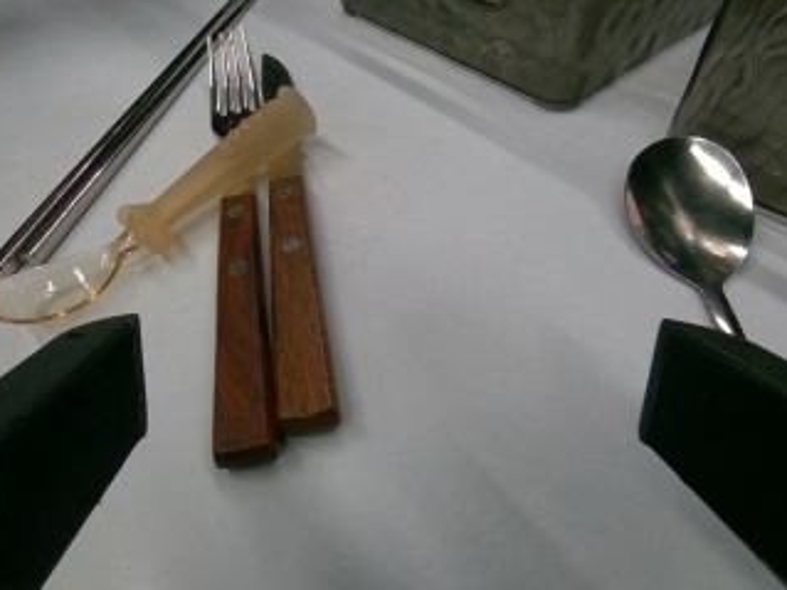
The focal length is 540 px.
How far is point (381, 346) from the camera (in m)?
0.155
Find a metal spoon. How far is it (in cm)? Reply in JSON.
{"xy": [689, 193], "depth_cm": 16.2}
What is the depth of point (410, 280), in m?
0.169
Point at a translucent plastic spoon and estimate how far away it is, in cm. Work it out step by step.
Location: (48, 290)
Endpoints: (2, 319), (312, 114)
Apparent size = sqrt((312 - 2)^2 + (319 - 114)^2) = 372 px
Physical size: about 12.5 cm
Depth = focal length * physical size / apparent size = 540 * 12.5 / 372 = 18.1 cm
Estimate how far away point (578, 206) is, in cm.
18.2
